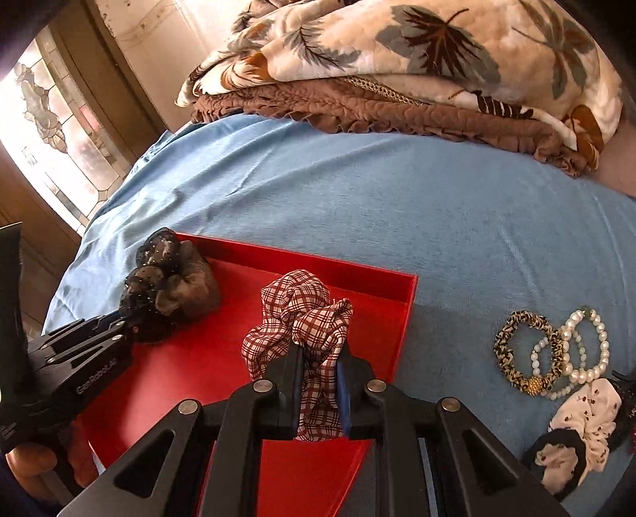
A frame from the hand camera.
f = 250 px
point (184,254) observed depth: 17.9 centimetres
point (125,383) observed depth: 16.9 centimetres
point (410,90) observed depth: 22.4 centimetres
point (213,196) observed depth: 29.0 centimetres
